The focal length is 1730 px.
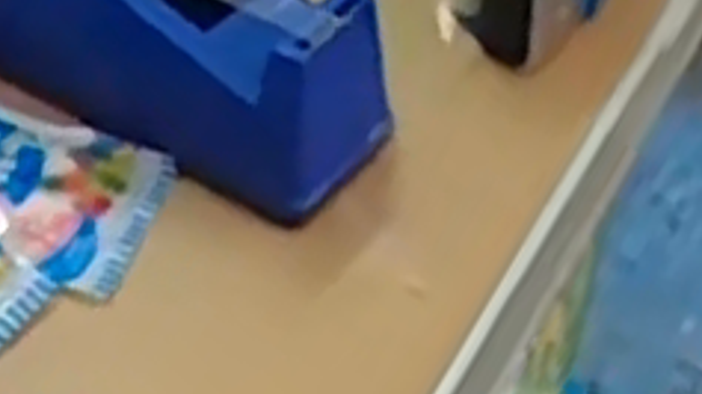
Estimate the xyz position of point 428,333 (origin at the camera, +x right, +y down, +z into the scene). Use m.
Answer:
(0.024, 0.042, 0.534)

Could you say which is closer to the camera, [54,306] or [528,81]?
[54,306]

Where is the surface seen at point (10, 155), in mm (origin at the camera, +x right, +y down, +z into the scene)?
(-112, -14, 577)

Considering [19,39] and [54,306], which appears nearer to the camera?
[54,306]

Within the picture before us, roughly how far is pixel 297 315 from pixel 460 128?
9.8cm

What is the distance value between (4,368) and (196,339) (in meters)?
0.059

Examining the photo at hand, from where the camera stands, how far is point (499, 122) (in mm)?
602

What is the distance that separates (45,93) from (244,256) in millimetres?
99

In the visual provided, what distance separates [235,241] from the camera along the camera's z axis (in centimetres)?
56.9

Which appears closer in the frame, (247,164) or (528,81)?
(247,164)

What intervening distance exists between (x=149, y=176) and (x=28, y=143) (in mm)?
42

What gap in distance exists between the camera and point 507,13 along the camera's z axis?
61.0cm

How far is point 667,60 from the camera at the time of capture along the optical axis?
0.682m

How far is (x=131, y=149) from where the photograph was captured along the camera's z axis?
0.585m

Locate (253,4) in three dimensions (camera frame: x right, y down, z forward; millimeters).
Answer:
(-31, -62, 554)

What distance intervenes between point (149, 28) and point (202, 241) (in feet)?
0.234

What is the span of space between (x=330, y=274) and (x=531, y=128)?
0.093 m

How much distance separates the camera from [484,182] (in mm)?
577

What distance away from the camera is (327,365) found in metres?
0.531

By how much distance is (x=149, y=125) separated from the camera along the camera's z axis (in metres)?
0.583

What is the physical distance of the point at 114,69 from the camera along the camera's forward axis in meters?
0.580
